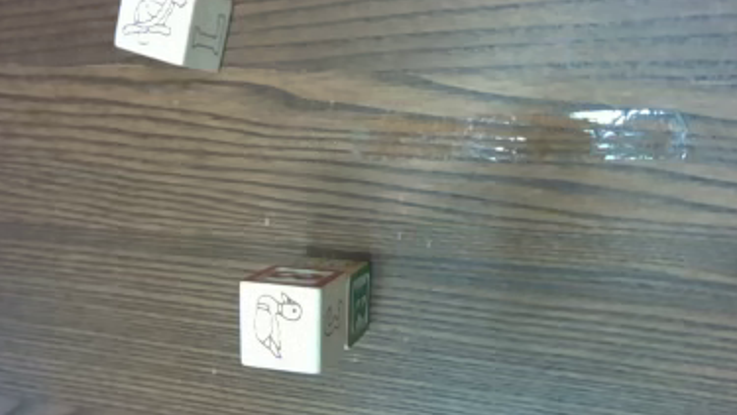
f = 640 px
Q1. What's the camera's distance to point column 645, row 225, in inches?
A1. I'd estimate 9.4 inches.

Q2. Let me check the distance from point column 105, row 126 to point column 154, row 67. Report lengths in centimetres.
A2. That's roughly 3.7 centimetres.

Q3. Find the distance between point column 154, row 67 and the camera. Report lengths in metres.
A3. Point column 154, row 67 sits about 0.292 metres away.

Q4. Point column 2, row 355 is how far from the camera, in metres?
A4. Its depth is about 0.332 metres.

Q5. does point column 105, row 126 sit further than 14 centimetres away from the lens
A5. Yes

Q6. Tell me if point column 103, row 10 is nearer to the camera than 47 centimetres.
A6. Yes

